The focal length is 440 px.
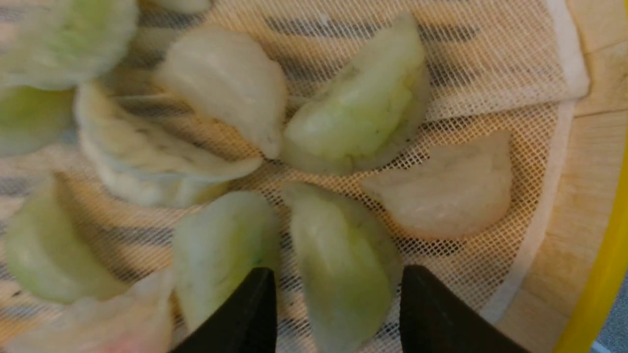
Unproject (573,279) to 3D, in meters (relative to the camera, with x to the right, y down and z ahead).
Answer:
(0.063, 0.024, 0.113)

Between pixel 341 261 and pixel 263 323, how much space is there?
27 millimetres

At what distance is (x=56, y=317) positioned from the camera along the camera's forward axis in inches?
5.42

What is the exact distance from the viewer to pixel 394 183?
0.426 feet

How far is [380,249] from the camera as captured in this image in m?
0.122

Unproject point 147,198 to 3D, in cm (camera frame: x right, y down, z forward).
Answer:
(-4.9, 0.4, 12.4)

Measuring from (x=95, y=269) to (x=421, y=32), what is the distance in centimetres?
12.0

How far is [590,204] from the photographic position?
11.1 cm

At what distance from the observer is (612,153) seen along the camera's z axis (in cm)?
10.8

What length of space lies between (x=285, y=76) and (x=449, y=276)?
77 mm

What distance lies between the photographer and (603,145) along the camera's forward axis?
11.1 centimetres

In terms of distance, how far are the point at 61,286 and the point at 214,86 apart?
0.077m

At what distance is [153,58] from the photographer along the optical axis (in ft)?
0.439

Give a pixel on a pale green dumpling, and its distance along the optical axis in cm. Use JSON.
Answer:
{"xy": [338, 244], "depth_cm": 11.5}

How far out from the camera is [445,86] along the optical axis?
0.132 metres
